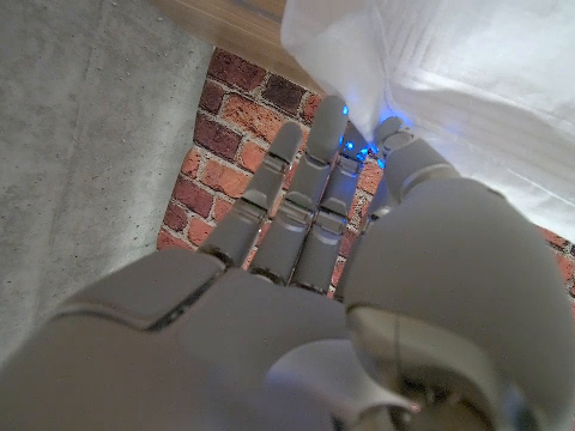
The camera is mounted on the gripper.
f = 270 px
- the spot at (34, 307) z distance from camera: 23.9 inches
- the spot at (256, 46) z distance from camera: 18.3 inches
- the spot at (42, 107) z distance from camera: 18.9 inches
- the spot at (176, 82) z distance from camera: 26.6 inches
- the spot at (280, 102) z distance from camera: 22.8 inches
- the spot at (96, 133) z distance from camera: 22.3 inches
